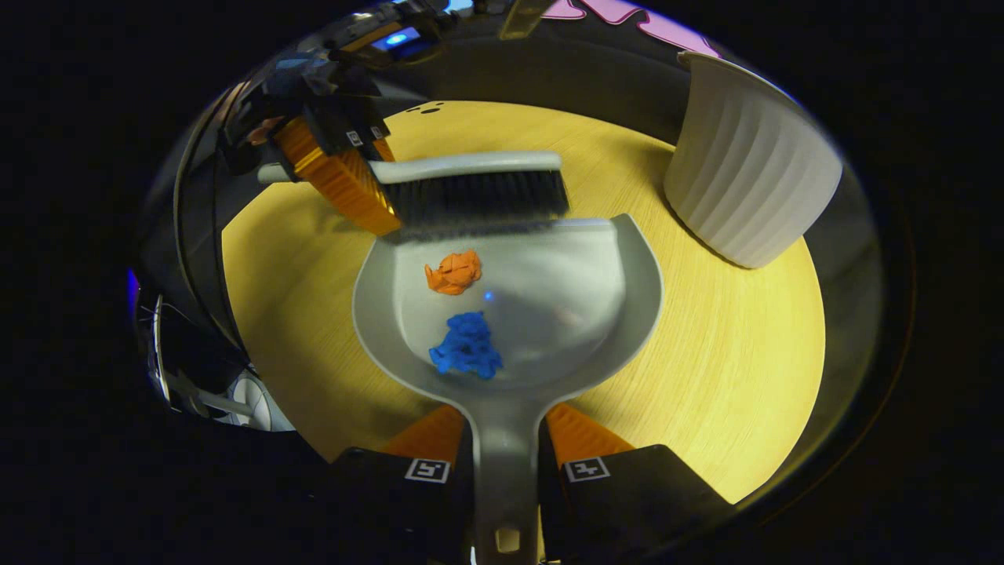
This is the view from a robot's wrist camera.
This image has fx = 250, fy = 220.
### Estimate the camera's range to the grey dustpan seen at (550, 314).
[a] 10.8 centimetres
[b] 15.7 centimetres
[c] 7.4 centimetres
b

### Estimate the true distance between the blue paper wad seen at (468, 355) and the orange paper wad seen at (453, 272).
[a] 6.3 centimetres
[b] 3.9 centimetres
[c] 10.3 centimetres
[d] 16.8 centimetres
a

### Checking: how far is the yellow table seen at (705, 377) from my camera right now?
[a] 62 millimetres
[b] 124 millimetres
b

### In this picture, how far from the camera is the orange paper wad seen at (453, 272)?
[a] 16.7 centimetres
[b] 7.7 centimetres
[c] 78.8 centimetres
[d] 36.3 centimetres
a

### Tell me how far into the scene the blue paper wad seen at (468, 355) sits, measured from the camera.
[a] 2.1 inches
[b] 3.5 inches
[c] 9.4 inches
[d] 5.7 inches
d

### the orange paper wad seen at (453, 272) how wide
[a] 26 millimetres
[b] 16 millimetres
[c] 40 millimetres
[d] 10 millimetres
c

